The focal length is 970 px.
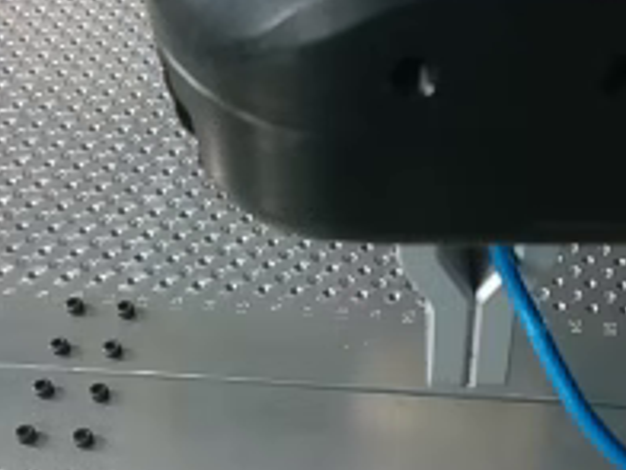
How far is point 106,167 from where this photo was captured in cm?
67.7

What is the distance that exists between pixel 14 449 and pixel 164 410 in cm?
7.9

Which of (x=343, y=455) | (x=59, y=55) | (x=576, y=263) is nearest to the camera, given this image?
(x=343, y=455)

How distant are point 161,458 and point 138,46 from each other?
1.237 feet

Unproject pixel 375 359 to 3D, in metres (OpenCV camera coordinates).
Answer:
(0.035, 0.071, 0.550)

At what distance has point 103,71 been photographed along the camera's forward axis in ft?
2.475

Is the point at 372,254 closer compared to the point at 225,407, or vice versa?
the point at 225,407

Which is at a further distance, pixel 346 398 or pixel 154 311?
pixel 154 311

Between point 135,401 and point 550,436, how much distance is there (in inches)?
8.95

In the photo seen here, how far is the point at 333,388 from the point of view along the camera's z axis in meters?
0.538

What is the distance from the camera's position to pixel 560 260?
0.601 m

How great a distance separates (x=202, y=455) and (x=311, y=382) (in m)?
0.073

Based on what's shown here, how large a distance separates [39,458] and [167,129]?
0.272 metres

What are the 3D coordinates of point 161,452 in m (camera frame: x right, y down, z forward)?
(-0.080, 0.115, 0.513)

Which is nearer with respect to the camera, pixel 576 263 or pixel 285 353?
pixel 285 353

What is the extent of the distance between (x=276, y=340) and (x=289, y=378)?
0.029 m

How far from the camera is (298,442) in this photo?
0.513m

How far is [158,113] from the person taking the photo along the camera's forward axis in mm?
719

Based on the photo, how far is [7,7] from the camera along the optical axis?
81.8cm

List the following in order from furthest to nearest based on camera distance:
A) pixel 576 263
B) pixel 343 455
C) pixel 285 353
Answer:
pixel 576 263 → pixel 285 353 → pixel 343 455

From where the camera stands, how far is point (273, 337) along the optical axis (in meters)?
0.565

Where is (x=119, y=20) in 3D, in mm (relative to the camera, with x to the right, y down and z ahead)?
(-151, -168, 802)

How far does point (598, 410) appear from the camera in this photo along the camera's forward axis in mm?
517
